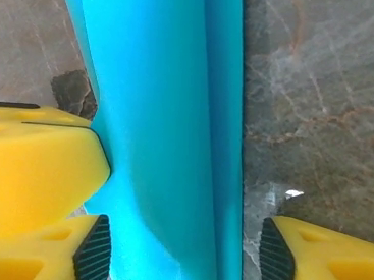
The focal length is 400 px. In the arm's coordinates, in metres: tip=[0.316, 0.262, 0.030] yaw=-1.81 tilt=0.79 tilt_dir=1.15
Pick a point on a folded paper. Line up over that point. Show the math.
Folded paper: at (161, 46)
Spot straight below the gripper: (185, 233)
Error right in the image ~ -0.006 m
Error up in the image ~ 0.044 m
Image right, in the arm's axes = (cos(yaw), sin(yaw)) = (cos(-1.81), sin(-1.81)) = (-0.237, -0.972)
Image up, in the arm's axes = (-sin(yaw), cos(yaw)) = (0.972, -0.237)
Move = error right * image right + error up * image up = -0.006 * (-0.237, -0.972) + 0.044 * (0.972, -0.237) = (0.044, -0.005) m
Goal = tip + move = (0.316, 0.262) + (0.044, -0.005) = (0.360, 0.257) m
Distance to move = sqrt(0.044**2 + (-0.005)**2) = 0.044 m
Already lined up (within 0.02 m)? 0.044 >= 0.02, so no
